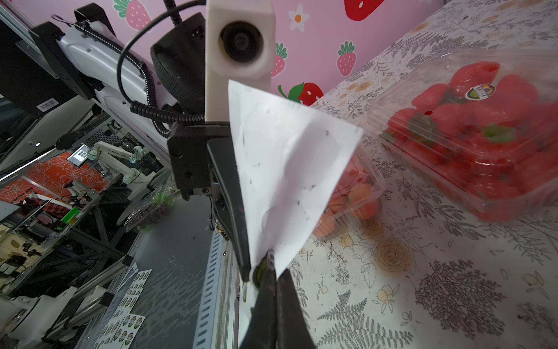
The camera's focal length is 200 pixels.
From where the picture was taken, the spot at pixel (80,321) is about 57.0cm away.
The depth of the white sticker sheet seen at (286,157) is 6.4cm.
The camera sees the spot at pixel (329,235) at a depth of 27.4cm.
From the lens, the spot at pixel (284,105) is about 6.4cm away.
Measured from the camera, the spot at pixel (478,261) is 18.5cm away.
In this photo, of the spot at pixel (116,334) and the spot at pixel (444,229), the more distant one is the spot at pixel (116,334).
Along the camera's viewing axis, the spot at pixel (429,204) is 24.1cm out.
